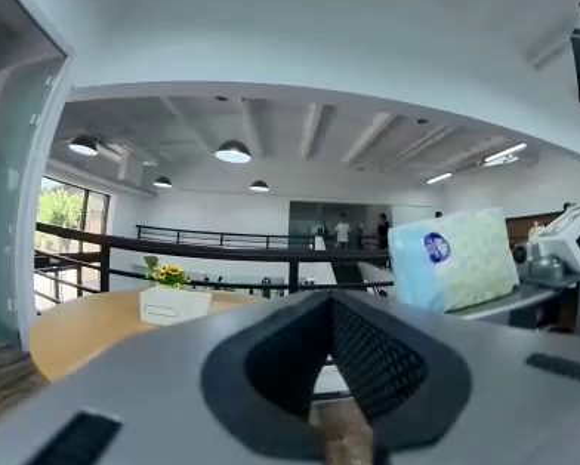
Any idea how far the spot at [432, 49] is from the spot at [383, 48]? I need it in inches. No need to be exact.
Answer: They're about 20 in apart.
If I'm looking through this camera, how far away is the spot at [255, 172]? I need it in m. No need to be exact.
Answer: The depth is 6.08 m.
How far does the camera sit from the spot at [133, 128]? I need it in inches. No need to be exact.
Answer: 164 in, roughly.
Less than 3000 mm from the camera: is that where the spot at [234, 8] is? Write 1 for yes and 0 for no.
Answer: 1
